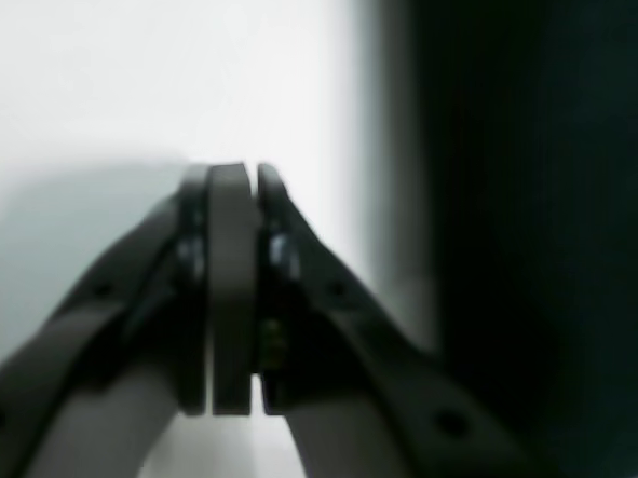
Q: How far off is pixel (24,54) from whoever took this picture (cm)? Don't use digits.
A: twelve centimetres
Q: depth of pixel (187,101)
[cm] Don't use digits.
A: thirteen centimetres
Q: Where along the depth axis is pixel (537,165), counting from the camera (cm)? Don't use digits.
A: fourteen centimetres
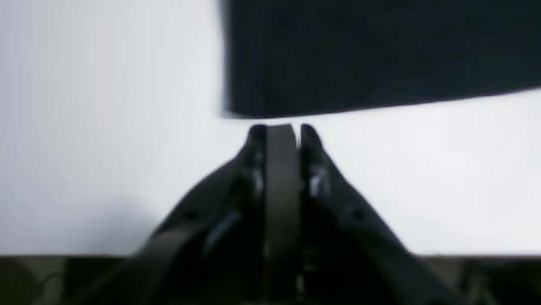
Q: How far off is pixel (335,30) from whoever took this picture (cm)? Don't use digits.
A: twenty-two centimetres
Q: depth of pixel (187,128)
[cm] Don't use digits.
A: twenty-two centimetres
Q: Where along the depth axis is pixel (457,138), counting from the camera (cm)? Don't use digits.
A: nineteen centimetres
